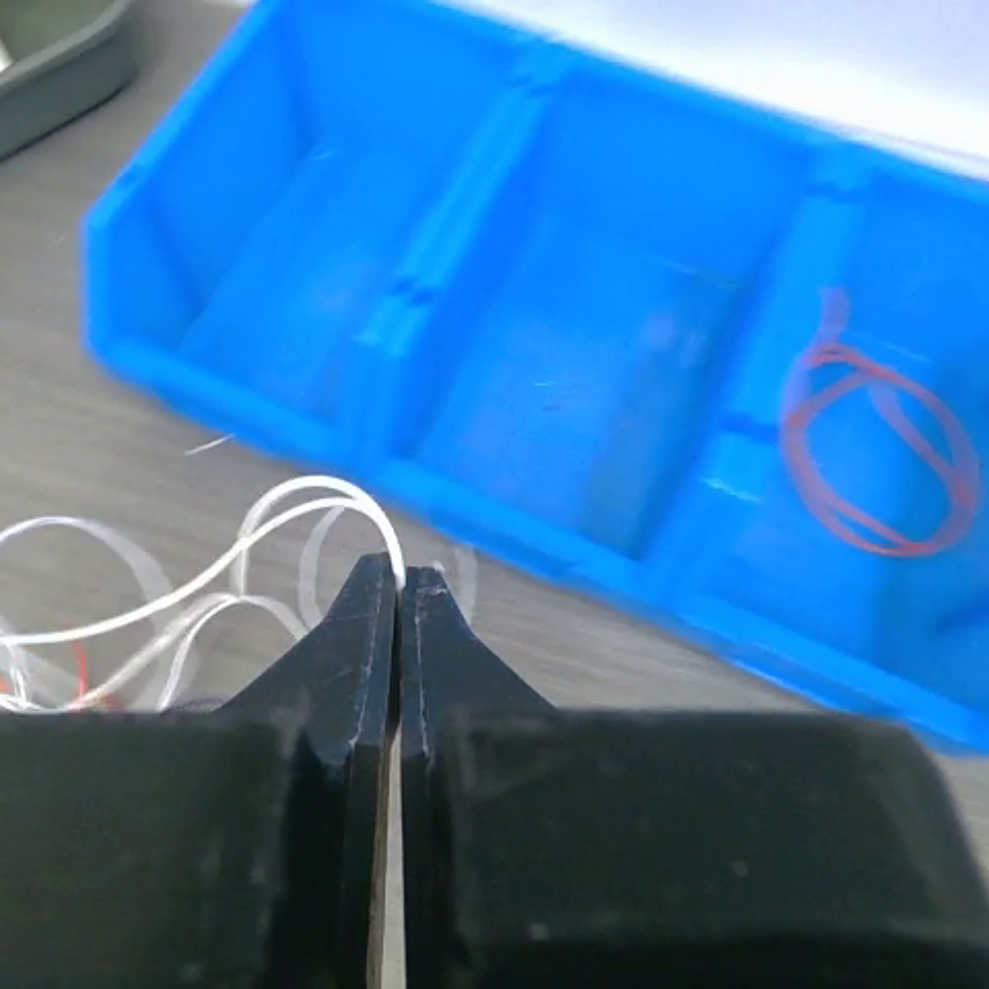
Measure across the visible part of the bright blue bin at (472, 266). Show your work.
Real size: about 24.6 cm
Edge pixels: (539, 571), (697, 92)
Size in pixels = sqrt((697 - 539)^2 + (571 - 92)^2) = 504 px
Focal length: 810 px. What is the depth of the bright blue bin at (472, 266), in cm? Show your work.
Distance from the camera = focal length * real size / size in pixels = 810 * 24.6 / 504 = 39.5 cm
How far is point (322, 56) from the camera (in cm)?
45.9
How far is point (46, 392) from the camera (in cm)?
45.5
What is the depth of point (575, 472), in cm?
43.5
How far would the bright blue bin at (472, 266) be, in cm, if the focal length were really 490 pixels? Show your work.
Distance from the camera = focal length * real size / size in pixels = 490 * 24.6 / 504 = 23.9 cm
